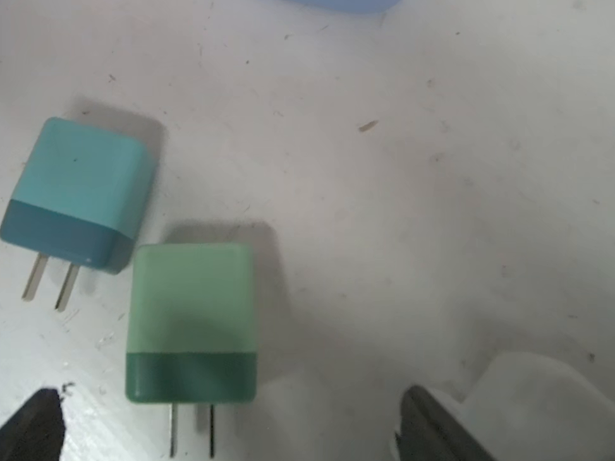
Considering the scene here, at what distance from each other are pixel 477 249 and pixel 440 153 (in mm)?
36

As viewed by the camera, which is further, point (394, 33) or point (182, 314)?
point (394, 33)

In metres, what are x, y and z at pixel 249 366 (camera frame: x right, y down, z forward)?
(-0.019, 0.037, 0.134)

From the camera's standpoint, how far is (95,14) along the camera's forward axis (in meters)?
0.172

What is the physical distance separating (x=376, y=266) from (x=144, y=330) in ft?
0.283

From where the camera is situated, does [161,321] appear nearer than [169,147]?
Yes

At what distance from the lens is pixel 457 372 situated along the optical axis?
0.167 m

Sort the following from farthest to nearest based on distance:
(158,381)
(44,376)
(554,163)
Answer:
1. (554,163)
2. (44,376)
3. (158,381)

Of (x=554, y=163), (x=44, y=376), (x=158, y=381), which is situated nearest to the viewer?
(x=158, y=381)

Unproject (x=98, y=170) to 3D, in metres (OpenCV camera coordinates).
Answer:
(-0.073, -0.019, 0.137)

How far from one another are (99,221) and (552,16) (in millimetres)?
203

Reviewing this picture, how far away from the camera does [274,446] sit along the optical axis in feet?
0.512

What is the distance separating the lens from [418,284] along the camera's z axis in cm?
17.0

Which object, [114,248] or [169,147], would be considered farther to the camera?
[169,147]

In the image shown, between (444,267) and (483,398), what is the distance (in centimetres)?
4.1

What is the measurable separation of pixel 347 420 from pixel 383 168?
87mm

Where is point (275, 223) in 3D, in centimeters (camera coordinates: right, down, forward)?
(-1.3, -0.3, 16.7)

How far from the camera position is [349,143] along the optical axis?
0.577 feet

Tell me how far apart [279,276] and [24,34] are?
15.4 centimetres

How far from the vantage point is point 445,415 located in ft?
0.302

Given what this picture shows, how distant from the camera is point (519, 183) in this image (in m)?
0.181

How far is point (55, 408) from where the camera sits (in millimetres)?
91

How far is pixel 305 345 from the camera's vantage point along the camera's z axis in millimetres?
162
